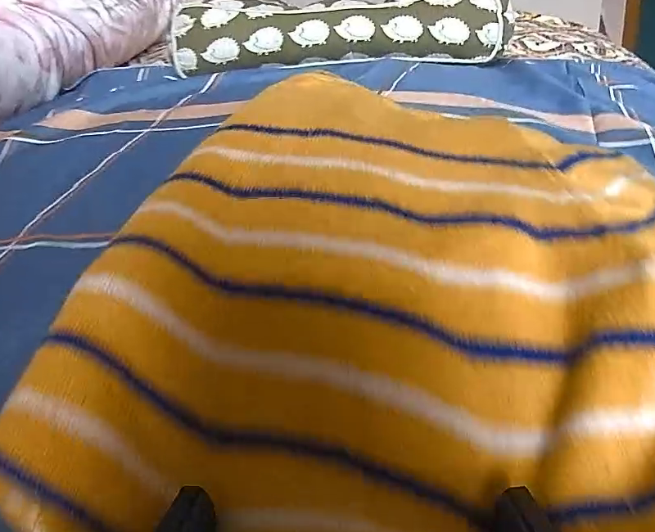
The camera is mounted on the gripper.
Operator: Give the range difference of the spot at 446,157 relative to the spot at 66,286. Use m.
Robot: -0.048 metres.
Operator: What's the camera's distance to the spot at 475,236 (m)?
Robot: 0.151 metres.
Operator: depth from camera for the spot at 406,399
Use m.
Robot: 0.122 metres.
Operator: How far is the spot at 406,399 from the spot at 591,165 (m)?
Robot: 0.143 metres.
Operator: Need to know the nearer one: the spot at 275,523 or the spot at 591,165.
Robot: The spot at 275,523.
